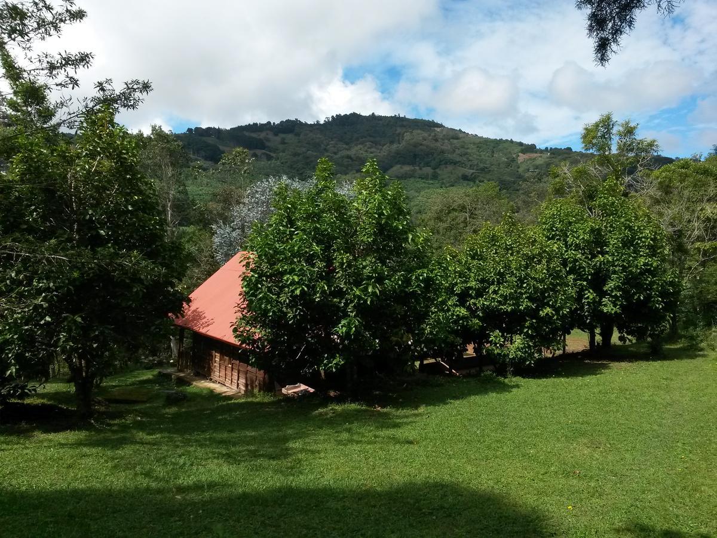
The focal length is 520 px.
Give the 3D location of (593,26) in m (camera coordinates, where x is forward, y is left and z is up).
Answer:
(6.34, -2.87, 2.96)

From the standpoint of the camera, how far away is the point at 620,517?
6.27m

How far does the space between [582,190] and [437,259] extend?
16.4 m

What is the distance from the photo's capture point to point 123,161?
470 inches

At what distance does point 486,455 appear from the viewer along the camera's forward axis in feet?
29.5

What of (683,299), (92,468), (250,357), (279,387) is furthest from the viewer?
(683,299)

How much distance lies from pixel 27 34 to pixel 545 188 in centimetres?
5615

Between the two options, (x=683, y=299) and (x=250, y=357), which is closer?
(x=250, y=357)

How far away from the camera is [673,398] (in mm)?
13109

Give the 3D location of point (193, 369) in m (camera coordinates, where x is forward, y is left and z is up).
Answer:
(22.33, 7.07, -4.32)

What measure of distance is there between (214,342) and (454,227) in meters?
31.8

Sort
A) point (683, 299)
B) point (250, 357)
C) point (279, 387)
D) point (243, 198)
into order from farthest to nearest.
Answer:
point (243, 198) > point (683, 299) > point (279, 387) > point (250, 357)

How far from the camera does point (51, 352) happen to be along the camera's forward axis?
10.8 m

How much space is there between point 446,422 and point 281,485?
512 centimetres

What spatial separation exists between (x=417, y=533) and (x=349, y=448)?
3777 millimetres

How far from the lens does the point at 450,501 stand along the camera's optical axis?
686cm

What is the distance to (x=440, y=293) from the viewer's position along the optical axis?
14.7 metres

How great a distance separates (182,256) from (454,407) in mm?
7865

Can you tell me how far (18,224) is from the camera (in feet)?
35.9

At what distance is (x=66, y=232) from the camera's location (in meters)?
11.4

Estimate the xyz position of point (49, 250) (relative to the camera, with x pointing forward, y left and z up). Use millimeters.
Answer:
(9688, 5748, 339)

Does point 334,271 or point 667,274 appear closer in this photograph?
point 334,271

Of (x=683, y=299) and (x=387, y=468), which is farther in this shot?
(x=683, y=299)
